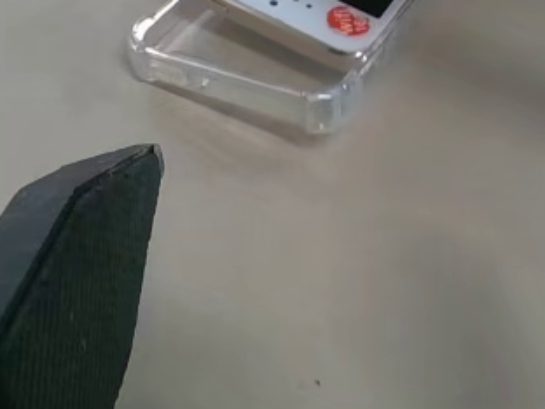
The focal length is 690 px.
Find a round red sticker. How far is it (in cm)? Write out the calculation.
Pixel: (343, 20)
Edge pixels: (328, 12), (367, 31)
Span in the image = sqrt((367 - 328)**2 + (31 - 12)**2) = 43 px
Actual span ~ 1.1 cm
Depth = focal length * actual span / span in the image = 690 * 1.1 / 43 = 17.7 cm
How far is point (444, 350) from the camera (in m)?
0.124
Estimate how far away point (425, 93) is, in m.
0.170
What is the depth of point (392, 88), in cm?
16.9
